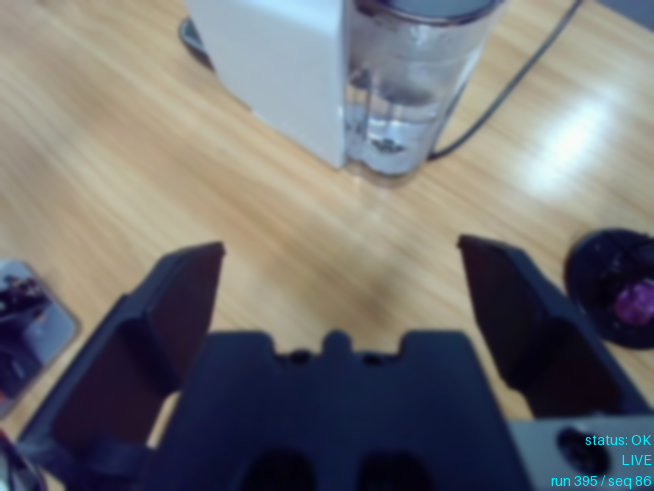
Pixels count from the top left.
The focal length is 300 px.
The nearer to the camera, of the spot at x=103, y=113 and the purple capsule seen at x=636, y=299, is the purple capsule seen at x=636, y=299.
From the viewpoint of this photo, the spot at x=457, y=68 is 0.18 m away.
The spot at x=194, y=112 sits 0.34 m from the camera.
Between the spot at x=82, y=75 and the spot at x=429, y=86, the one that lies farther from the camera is the spot at x=82, y=75.
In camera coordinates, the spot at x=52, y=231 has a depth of 0.30 m.
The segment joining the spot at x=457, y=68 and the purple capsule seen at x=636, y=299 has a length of 0.22 m.
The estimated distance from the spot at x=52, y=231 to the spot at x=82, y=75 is 0.21 m.
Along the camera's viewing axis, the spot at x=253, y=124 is 0.34 m out.
